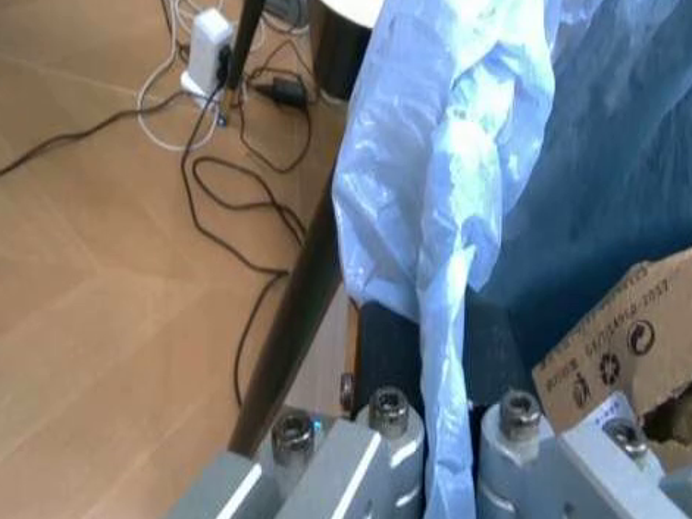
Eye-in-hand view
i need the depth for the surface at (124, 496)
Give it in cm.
79.8 cm
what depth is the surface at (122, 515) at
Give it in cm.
78.5 cm
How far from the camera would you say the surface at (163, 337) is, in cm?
94.4 cm
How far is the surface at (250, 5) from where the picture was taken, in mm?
1026 mm
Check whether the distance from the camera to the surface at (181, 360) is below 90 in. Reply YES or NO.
YES
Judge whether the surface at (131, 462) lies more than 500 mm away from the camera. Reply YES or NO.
YES
